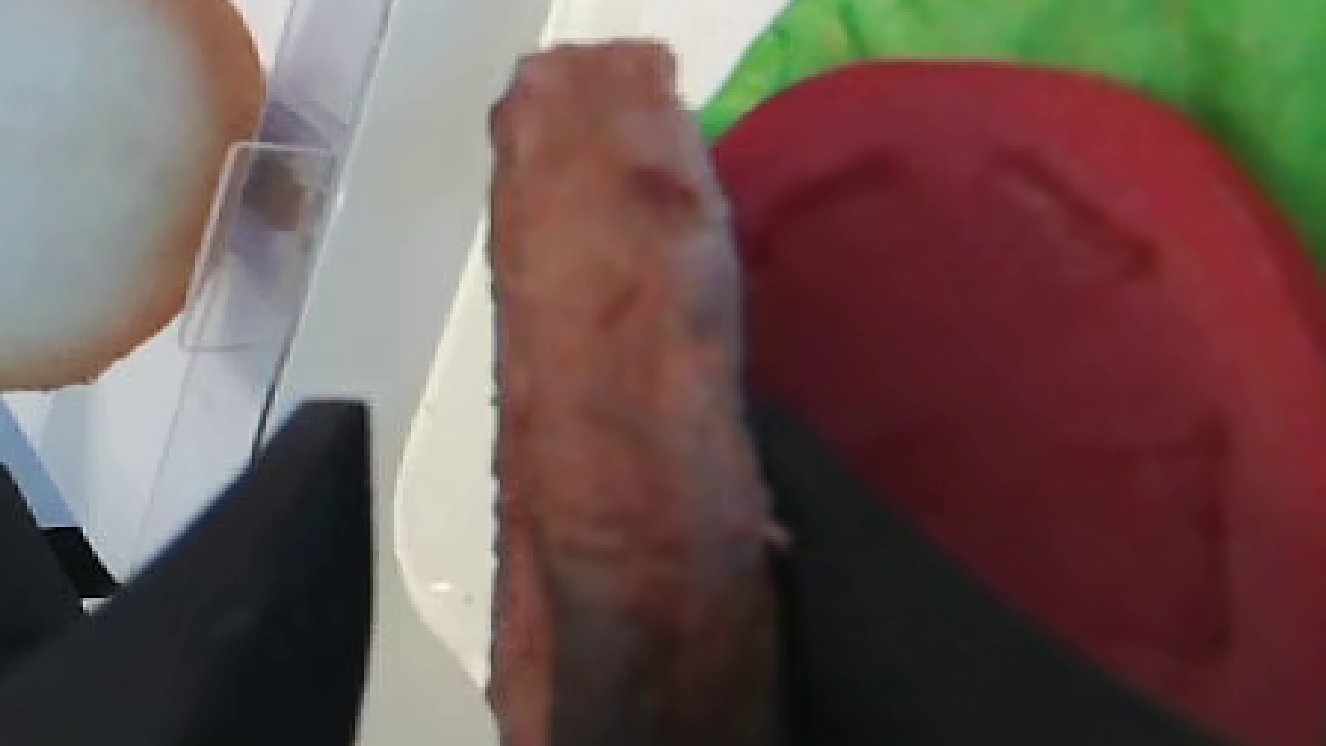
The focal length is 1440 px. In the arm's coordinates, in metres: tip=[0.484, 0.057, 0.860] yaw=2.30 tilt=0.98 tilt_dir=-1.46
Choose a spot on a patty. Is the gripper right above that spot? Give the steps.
Patty: pixel (623, 513)
Where the gripper would land: (998, 469)
Error right in the picture ≈ 0.026 m (measured parallel to the ground, though from here the point appears left of the landing spot)
Error up in the picture ≈ 0.001 m
Picture right, in the arm's axes = (cos(yaw), sin(yaw)) = (cos(2.30), sin(2.30)) = (-0.666, 0.746)
Picture up, in the arm's axes = (-sin(yaw), cos(yaw)) = (-0.746, -0.666)
Move = error right * picture right + error up * picture up = 0.026 * (-0.666, 0.746) + 0.001 * (-0.746, -0.666) = (-0.018, 0.019) m
Goal = tip + move = (0.484, 0.057) + (-0.018, 0.019) = (0.466, 0.076) m
Length of the move = sqrt((-0.018)^2 + 0.019^2) = 0.026 m
Lined up (within 0.02 m)? 0.026 >= 0.02, so no
